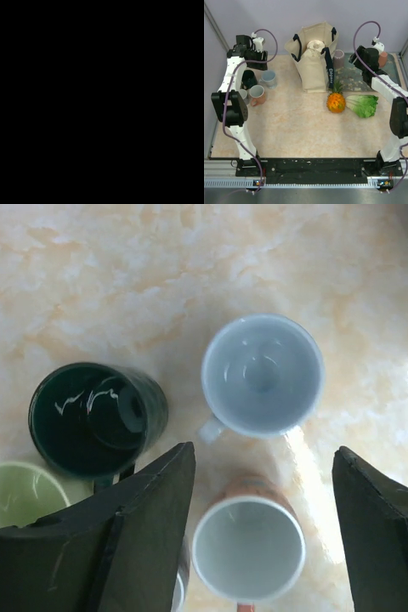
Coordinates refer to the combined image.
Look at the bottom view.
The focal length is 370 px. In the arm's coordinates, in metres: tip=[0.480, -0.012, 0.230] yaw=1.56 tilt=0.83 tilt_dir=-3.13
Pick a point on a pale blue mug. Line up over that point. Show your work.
Pale blue mug: pixel (261, 374)
Going straight down, the gripper lands at: (262, 429)
Offset right in the picture ≈ -0.002 m
Offset up in the picture ≈ 0.043 m
Picture right, in the arm's axes = (cos(yaw), sin(yaw)) = (cos(1.56), sin(1.56)) = (0.011, 1.000)
Picture up, in the arm's axes = (-sin(yaw), cos(yaw)) = (-1.000, 0.011)
Move = offset right × picture right + offset up × picture up = -0.002 × (0.011, 1.000) + 0.043 × (-1.000, 0.011) = (-0.043, -0.002) m
Target = tip + move = (0.480, -0.012) + (-0.043, -0.002) = (0.437, -0.014) m
Length of the move = √((-0.043)² + (-0.002)²) = 0.043 m
Already lined up (within 0.02 m)? 0.043 ≥ 0.02, so no
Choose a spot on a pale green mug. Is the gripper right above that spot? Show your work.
Pale green mug: pixel (9, 497)
Going straight down, the gripper lands at: (262, 429)
Offset right in the picture ≈ -0.216 m
Offset up in the picture ≈ -0.064 m
Picture right, in the arm's axes = (cos(yaw), sin(yaw)) = (cos(1.56), sin(1.56)) = (0.011, 1.000)
Picture up, in the arm's axes = (-sin(yaw), cos(yaw)) = (-1.000, 0.011)
Move = offset right × picture right + offset up × picture up = -0.216 × (0.011, 1.000) + (-0.064) × (-1.000, 0.011) = (0.062, -0.217) m
Target = tip + move = (0.480, -0.012) + (0.062, -0.217) = (0.542, -0.229) m
Length of the move = √(0.062² + (-0.217)²) = 0.226 m
Lined up (within 0.02 m)? 0.226 ≥ 0.02, so no
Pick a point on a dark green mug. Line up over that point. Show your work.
Dark green mug: pixel (96, 417)
Going straight down, the gripper lands at: (262, 429)
Offset right in the picture ≈ -0.158 m
Offset up in the picture ≈ 0.002 m
Picture right, in the arm's axes = (cos(yaw), sin(yaw)) = (cos(1.56), sin(1.56)) = (0.011, 1.000)
Picture up, in the arm's axes = (-sin(yaw), cos(yaw)) = (-1.000, 0.011)
Move = offset right × picture right + offset up × picture up = -0.158 × (0.011, 1.000) + 0.002 × (-1.000, 0.011) = (-0.004, -0.158) m
Target = tip + move = (0.480, -0.012) + (-0.004, -0.158) = (0.476, -0.170) m
Length of the move = √((-0.004)² + (-0.158)²) = 0.158 m
Already lined up (within 0.02 m)? 0.158 ≥ 0.02, so no
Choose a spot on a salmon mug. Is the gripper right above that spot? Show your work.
Salmon mug: pixel (248, 548)
Going straight down, the gripper lands at: (262, 429)
Offset right in the picture ≈ -0.012 m
Offset up in the picture ≈ -0.109 m
Picture right, in the arm's axes = (cos(yaw), sin(yaw)) = (cos(1.56), sin(1.56)) = (0.011, 1.000)
Picture up, in the arm's axes = (-sin(yaw), cos(yaw)) = (-1.000, 0.011)
Move = offset right × picture right + offset up × picture up = -0.012 × (0.011, 1.000) + (-0.109) × (-1.000, 0.011) = (0.109, -0.013) m
Target = tip + move = (0.480, -0.012) + (0.109, -0.013) = (0.589, -0.025) m
Length of the move = √(0.109² + (-0.013)²) = 0.110 m
Lined up (within 0.02 m)? 0.110 ≥ 0.02, so no
